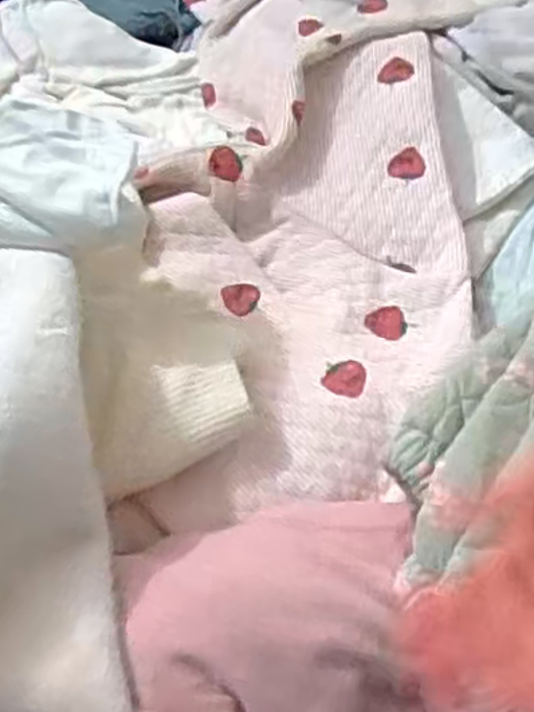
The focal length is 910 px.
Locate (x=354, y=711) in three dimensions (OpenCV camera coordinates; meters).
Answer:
(0.050, 0.204, 0.526)

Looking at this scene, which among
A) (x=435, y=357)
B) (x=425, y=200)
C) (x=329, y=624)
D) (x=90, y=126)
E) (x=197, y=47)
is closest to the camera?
(x=329, y=624)

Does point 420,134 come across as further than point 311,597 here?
Yes

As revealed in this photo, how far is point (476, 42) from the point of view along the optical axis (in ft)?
2.794

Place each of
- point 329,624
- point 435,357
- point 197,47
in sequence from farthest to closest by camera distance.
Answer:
point 197,47
point 435,357
point 329,624

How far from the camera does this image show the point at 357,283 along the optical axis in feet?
2.387

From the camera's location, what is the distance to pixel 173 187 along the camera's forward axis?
732 mm

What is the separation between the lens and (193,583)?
20.79 inches

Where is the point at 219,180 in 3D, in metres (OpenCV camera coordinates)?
(-0.039, -0.143, 0.734)

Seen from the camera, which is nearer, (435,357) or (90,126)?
(90,126)

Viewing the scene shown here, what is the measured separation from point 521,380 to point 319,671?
0.221 m

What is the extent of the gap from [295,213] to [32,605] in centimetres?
39.7

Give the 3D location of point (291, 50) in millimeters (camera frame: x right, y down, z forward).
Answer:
(21, -267, 787)

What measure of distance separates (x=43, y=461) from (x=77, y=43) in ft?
1.609

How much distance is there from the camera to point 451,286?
723 millimetres

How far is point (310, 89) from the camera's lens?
779 millimetres

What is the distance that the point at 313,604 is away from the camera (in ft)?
1.732

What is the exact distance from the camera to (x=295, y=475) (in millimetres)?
621

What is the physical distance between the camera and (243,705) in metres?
0.508

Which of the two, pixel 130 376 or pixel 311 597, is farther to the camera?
pixel 130 376

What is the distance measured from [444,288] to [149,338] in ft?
0.794

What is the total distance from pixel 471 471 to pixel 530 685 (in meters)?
0.172
